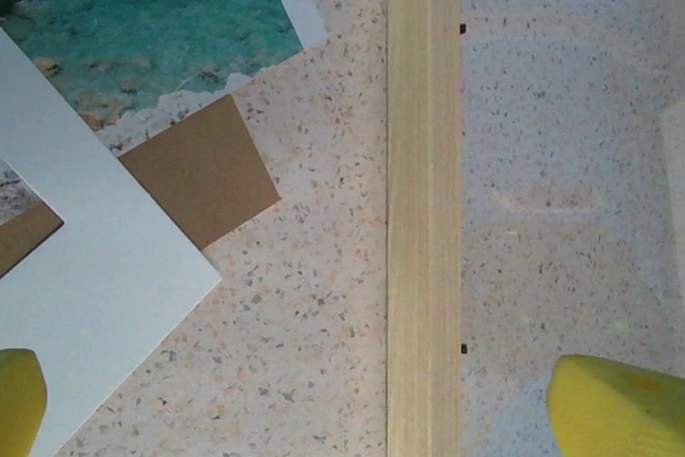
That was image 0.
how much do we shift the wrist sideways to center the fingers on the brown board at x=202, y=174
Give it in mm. left: 33 mm
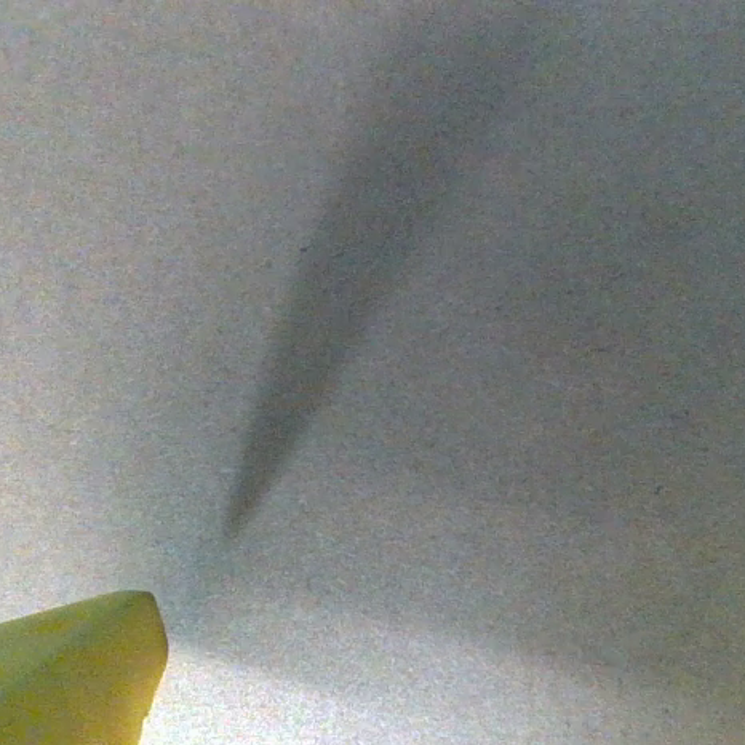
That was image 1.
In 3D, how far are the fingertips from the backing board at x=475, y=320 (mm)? around 46 mm
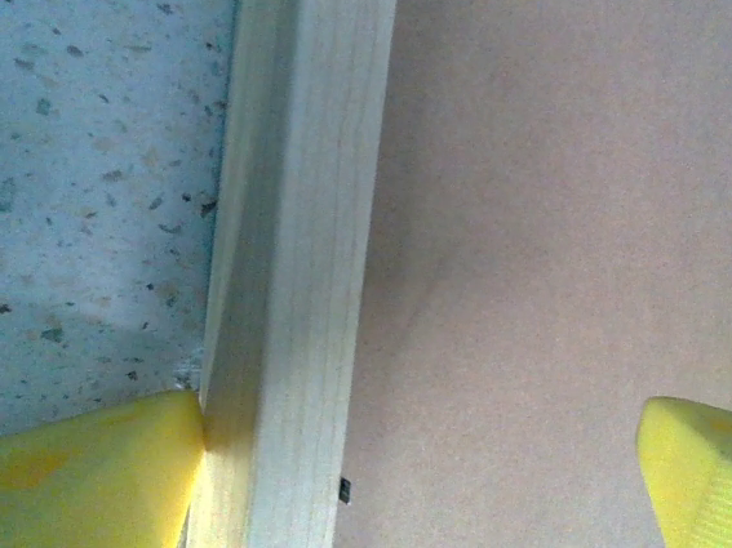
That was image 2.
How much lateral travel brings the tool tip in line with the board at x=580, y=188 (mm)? right: 47 mm
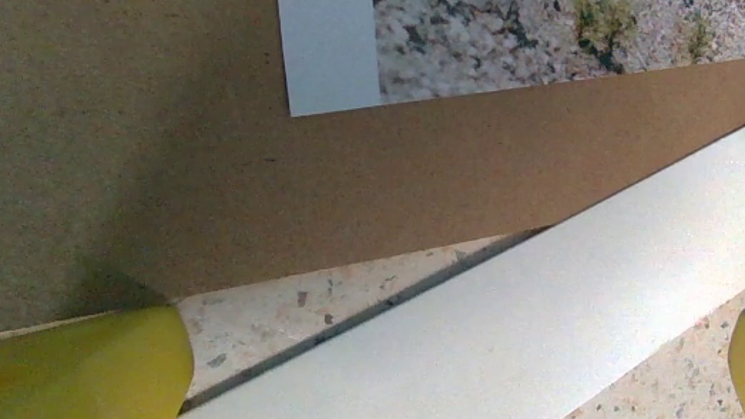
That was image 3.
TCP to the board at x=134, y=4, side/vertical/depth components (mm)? left: 47 mm / up: 53 mm / forward: 12 mm
